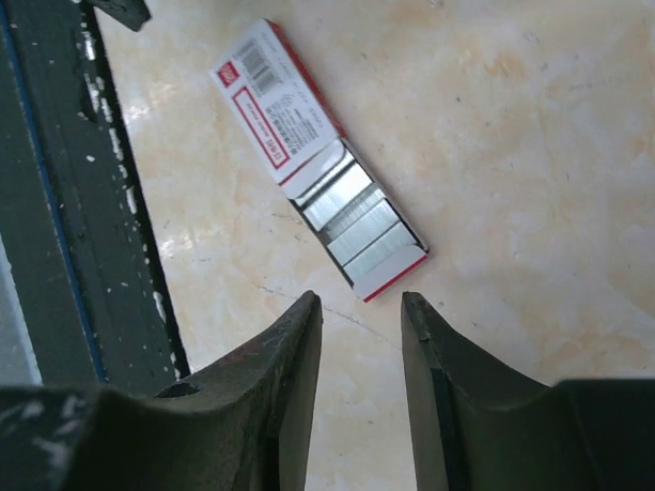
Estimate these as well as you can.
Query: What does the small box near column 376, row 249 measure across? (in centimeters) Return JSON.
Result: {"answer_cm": 3.9}
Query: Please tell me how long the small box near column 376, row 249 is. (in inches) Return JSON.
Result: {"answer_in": 5.3}
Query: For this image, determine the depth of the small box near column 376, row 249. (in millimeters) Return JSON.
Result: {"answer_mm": 208}
